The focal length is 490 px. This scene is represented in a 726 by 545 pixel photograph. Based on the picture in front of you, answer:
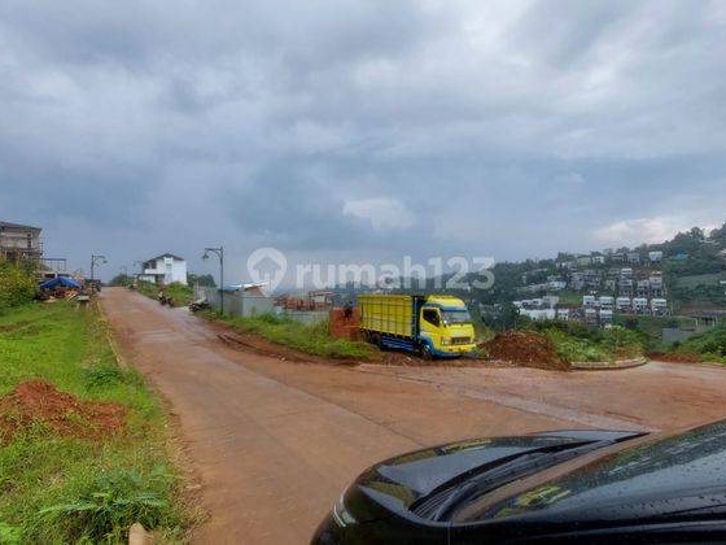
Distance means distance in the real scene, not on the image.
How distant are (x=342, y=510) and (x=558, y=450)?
3.80 ft

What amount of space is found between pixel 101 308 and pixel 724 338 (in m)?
34.6

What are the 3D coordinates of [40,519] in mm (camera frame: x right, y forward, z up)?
(-2295, 3553, -1763)

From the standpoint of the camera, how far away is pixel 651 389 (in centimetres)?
1069

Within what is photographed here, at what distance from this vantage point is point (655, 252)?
68836 millimetres

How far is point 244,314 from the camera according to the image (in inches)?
1002

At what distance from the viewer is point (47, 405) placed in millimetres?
6094

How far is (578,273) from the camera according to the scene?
61160 millimetres

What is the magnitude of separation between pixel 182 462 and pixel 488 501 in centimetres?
477

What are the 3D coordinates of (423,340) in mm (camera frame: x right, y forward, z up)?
(1959, 15922, -2210)

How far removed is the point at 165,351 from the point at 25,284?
61.6 feet

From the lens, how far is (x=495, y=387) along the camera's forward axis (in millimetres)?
10594

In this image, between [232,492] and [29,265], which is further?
[29,265]

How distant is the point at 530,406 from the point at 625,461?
7405 millimetres

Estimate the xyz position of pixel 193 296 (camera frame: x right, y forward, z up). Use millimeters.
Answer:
(-15176, 44565, -2178)

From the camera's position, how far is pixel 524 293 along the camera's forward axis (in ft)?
185

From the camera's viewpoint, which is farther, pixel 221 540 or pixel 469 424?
pixel 469 424

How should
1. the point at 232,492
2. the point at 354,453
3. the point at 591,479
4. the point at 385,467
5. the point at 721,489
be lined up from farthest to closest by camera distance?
the point at 354,453, the point at 232,492, the point at 385,467, the point at 591,479, the point at 721,489

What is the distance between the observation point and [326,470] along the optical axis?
5260mm

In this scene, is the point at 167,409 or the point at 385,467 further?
the point at 167,409

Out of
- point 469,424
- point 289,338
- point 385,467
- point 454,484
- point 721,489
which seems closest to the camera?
point 721,489

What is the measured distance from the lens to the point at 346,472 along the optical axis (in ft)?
17.0

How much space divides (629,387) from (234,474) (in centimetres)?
942
